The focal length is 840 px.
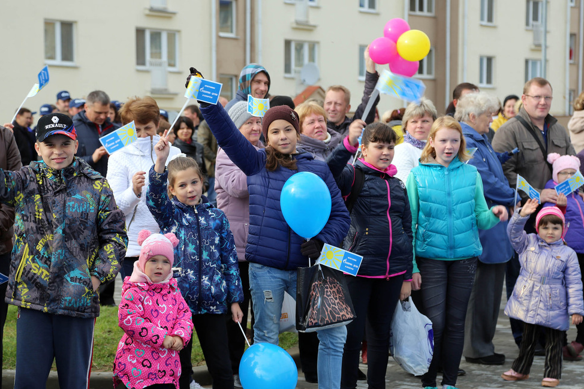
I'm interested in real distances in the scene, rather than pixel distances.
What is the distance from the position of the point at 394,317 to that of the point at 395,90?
1.71 metres

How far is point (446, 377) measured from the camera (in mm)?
6191

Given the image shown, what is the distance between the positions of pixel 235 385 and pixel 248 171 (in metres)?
2.16

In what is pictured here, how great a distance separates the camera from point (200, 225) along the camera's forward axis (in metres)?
5.35

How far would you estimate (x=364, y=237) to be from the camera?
587 centimetres

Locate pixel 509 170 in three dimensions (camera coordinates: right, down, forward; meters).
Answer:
(2.12, -0.23, 8.21)

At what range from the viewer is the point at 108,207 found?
4.74 meters

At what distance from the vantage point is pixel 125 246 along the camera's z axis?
188 inches

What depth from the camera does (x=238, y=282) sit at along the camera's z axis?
546 centimetres

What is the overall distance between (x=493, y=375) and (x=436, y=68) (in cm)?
3460

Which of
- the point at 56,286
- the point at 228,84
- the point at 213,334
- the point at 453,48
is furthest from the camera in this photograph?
the point at 453,48

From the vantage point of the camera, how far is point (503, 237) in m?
7.79

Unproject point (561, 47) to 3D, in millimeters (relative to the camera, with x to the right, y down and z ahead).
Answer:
(14066, -7698, 43848)

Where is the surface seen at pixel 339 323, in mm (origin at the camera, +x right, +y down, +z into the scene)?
(307, 831, 5420)

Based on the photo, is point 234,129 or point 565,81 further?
point 565,81

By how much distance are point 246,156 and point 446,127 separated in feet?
5.75

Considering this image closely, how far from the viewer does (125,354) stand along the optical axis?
16.4 ft

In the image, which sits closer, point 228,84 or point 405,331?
point 405,331

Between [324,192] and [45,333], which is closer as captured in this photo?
[45,333]

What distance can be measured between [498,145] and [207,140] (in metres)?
5.56

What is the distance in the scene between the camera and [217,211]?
548 centimetres

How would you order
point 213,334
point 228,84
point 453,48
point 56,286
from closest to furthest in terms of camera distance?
point 56,286
point 213,334
point 228,84
point 453,48

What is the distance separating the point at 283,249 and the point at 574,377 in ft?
10.7
